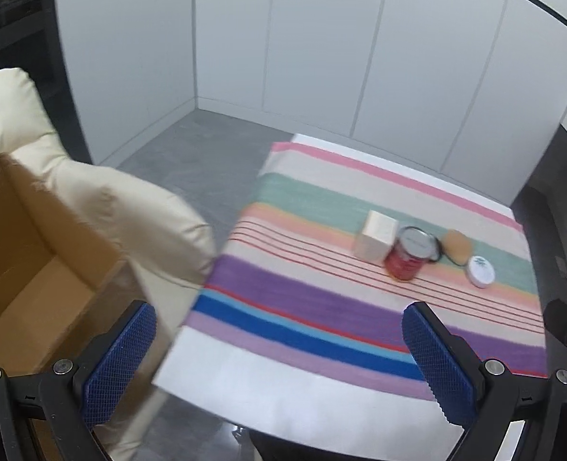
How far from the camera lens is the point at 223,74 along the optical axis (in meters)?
1.343

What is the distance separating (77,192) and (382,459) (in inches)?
21.85

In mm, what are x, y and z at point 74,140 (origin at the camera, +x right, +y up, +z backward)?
(-804, 341, -883)

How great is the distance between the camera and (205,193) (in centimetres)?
112.1

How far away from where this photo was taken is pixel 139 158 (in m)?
1.224

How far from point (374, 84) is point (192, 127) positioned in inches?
36.57

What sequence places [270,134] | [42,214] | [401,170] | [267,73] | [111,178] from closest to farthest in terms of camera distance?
1. [42,214]
2. [111,178]
3. [401,170]
4. [267,73]
5. [270,134]

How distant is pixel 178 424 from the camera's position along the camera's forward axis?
590 millimetres

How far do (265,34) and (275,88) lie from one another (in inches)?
10.86

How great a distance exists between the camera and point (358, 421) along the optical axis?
0.269 m

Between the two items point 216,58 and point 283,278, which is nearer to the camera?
point 283,278

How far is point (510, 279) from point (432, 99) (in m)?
0.915

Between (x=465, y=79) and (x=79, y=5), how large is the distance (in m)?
1.478

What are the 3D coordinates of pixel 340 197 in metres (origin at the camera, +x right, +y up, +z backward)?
(0.097, 0.056, -0.494)

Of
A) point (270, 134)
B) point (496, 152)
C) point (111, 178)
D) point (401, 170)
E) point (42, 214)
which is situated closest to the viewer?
point (42, 214)

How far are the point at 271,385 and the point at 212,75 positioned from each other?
150.8cm

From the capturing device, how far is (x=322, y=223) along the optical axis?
450mm

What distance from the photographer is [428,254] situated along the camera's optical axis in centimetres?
35.5

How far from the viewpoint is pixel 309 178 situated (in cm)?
51.7

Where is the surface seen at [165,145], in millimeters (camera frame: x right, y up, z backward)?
(-572, 409, -1301)

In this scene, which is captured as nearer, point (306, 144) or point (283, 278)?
point (283, 278)

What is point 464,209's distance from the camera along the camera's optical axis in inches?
20.36

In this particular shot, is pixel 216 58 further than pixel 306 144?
Yes
